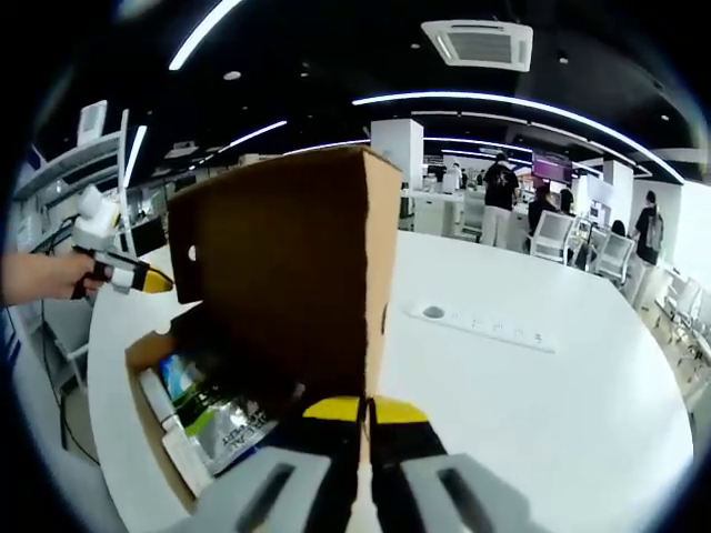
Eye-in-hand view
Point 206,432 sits 13.6 centimetres from the camera.
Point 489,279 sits 55.7 centimetres from the camera.
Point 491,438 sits 18.9 centimetres from the camera.
